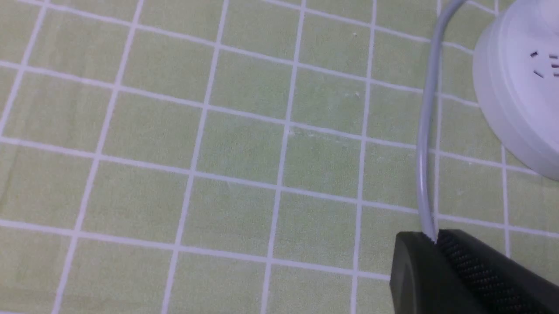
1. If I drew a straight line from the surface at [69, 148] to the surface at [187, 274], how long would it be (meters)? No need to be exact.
Roughly 0.09 m.
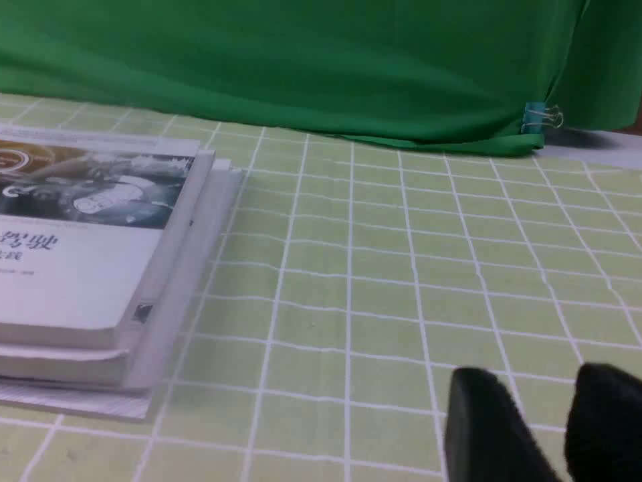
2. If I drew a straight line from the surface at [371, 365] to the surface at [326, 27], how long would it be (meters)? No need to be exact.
Roughly 0.37 m.
